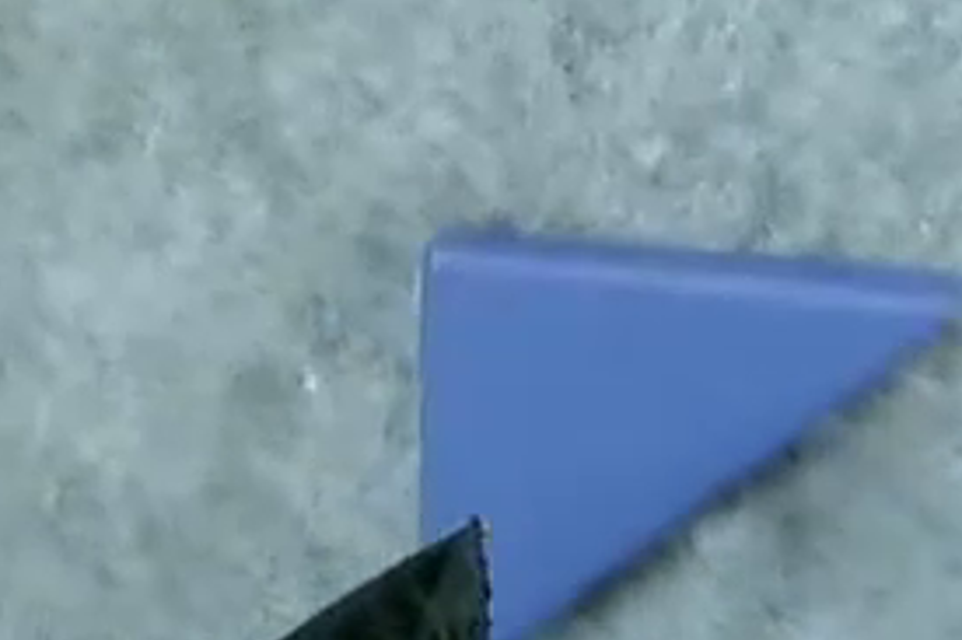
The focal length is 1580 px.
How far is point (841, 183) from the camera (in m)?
0.140
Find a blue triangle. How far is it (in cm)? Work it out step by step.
Position in the image: (613, 382)
Endpoints: (563, 238), (740, 481)
Size in the image = √((740 − 563)² + (481 − 238)²) = 301 px
Real size ≈ 2.8 cm
Depth = focal length × real size ÷ size in the image = 1580 × 2.8 ÷ 301 = 14.7 cm
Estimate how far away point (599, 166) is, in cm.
14.2
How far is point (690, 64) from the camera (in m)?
0.138
